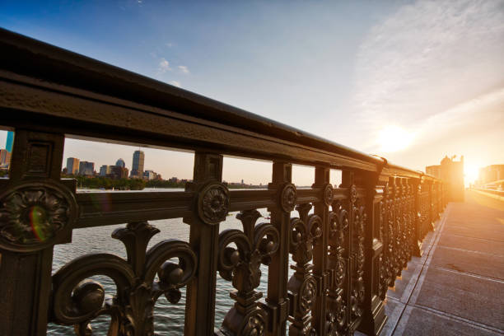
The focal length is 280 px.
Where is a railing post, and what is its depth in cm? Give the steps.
Position in the image: (417, 217)
Opposite edges: (416, 179), (417, 256)
Apparent span = sqrt((417 - 416)^2 + (256 - 179)^2) = 77 px
Actual span ≈ 105.0 cm
Depth = focal length * actual span / apparent span = 280 * 105.0 / 77 = 381.8 cm
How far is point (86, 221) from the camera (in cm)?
90.0
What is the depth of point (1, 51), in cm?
77.3
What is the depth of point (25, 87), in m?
0.806
